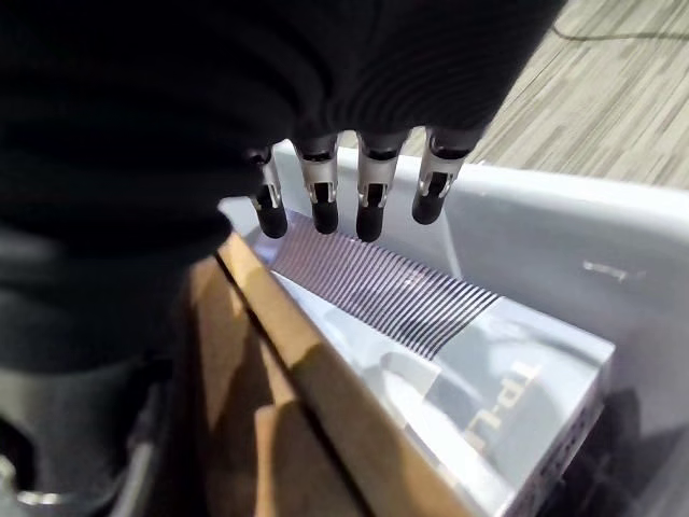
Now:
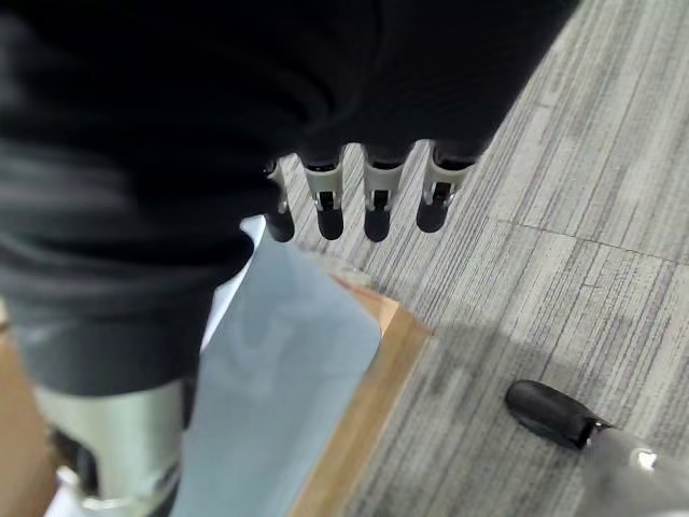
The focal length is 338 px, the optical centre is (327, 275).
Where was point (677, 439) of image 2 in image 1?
out of view
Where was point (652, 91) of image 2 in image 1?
out of view
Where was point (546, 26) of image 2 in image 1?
on the gripper
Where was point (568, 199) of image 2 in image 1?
out of view
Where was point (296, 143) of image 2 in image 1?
on the gripper
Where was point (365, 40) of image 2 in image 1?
on the gripper
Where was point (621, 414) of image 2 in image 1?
out of view
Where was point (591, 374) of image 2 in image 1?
out of view
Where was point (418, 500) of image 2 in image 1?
out of view
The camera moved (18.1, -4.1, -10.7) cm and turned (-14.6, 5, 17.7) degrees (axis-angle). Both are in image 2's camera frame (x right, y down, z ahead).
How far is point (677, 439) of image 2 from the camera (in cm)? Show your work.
Match in image 1: out of view, so can't triangulate
Depth by eye ≈ 43.3 cm
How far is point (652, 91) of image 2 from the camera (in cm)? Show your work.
Match in image 1: out of view, so can't triangulate
Depth by eye ≈ 53.5 cm
